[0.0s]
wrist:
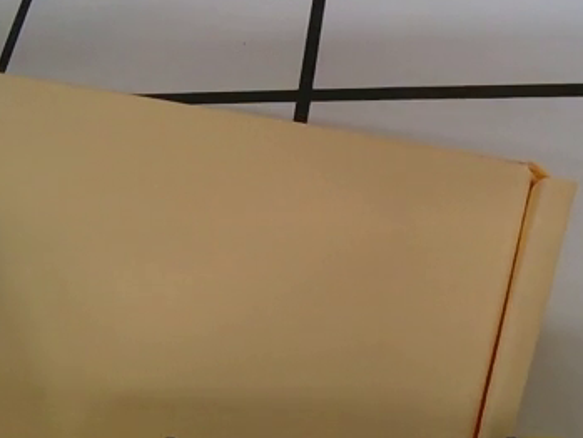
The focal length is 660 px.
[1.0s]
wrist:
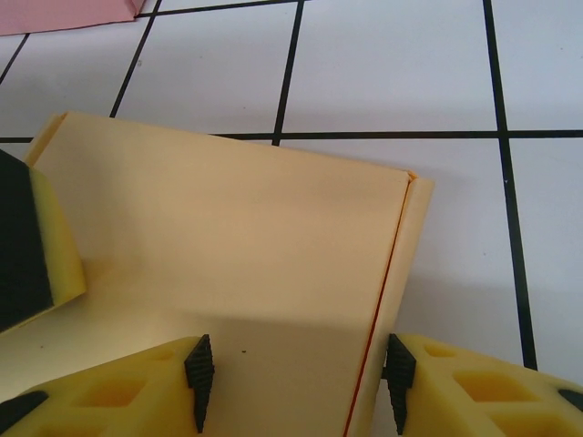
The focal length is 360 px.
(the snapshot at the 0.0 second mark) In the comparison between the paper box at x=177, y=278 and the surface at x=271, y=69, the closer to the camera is the paper box at x=177, y=278.
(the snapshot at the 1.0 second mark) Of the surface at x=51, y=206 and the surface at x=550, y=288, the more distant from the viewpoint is the surface at x=550, y=288.
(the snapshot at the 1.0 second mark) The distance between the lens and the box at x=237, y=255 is eleven centimetres.
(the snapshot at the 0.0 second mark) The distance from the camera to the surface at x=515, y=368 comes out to ten centimetres.
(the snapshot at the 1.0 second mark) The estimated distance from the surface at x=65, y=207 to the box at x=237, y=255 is seven centimetres.
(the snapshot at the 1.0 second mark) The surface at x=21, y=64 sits twenty-four centimetres from the camera.
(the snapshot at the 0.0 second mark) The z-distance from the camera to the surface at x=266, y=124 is thirteen centimetres.
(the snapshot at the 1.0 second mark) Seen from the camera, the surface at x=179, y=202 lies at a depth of twelve centimetres.
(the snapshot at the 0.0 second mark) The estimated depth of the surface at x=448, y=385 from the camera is ten centimetres.
